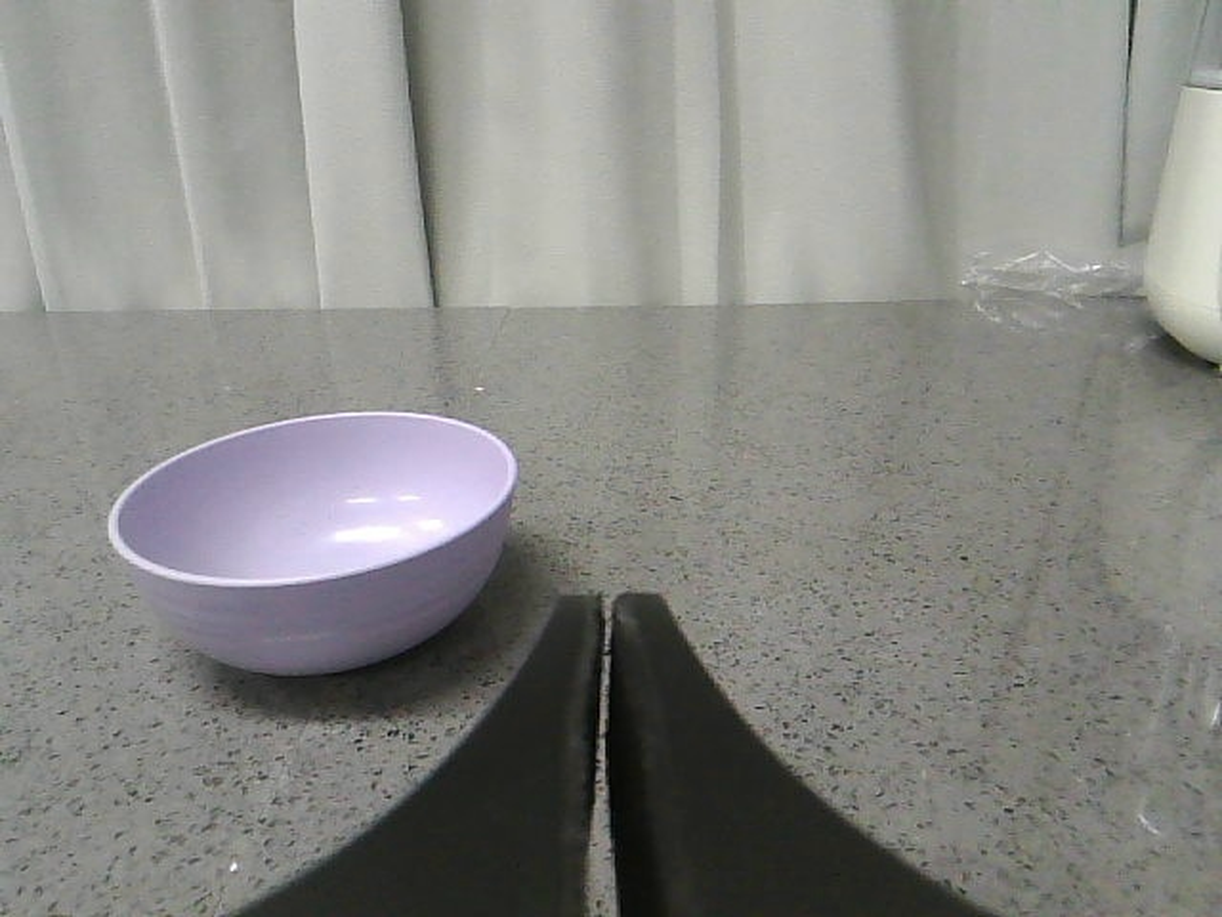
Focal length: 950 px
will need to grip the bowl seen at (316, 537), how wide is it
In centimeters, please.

11.3 centimeters

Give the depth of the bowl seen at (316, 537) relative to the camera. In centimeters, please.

37.3 centimeters

